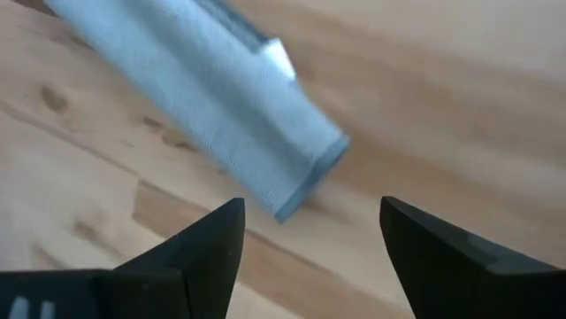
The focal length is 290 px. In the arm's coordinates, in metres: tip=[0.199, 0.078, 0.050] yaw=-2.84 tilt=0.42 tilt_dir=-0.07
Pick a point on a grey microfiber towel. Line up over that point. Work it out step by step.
Grey microfiber towel: at (286, 160)
Spot straight below the gripper: (346, 172)
Gap right in the image ~ -0.025 m
Gap up in the image ~ 0.011 m
Image right, in the arm's axes = (cos(yaw), sin(yaw)) = (cos(-2.84), sin(-2.84)) = (-0.955, -0.297)
Image up, in the arm's axes = (-sin(yaw), cos(yaw)) = (0.297, -0.955)
Move = gap right * image right + gap up * image up = -0.025 * (-0.955, -0.297) + 0.011 * (0.297, -0.955) = (0.027, -0.003) m
Goal = tip + move = (0.199, 0.078) + (0.027, -0.003) = (0.226, 0.075) m
Distance to move = sqrt(0.027**2 + (-0.003)**2) = 0.027 m
Lined up before moving (within 0.02 m)? 0.027 >= 0.02, so no
